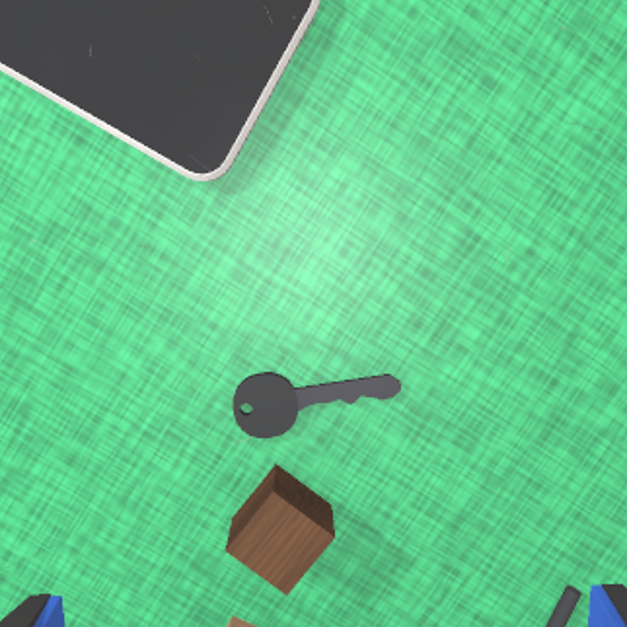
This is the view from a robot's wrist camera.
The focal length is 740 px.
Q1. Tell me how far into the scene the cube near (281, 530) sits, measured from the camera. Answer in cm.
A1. 21.9 cm

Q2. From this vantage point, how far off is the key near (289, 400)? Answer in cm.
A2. 23.3 cm

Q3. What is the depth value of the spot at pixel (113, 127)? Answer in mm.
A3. 215 mm

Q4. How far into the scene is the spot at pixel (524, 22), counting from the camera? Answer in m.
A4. 0.220 m

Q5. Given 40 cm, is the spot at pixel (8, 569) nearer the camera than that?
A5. yes

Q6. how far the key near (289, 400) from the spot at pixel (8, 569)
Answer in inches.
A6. 4.3 in

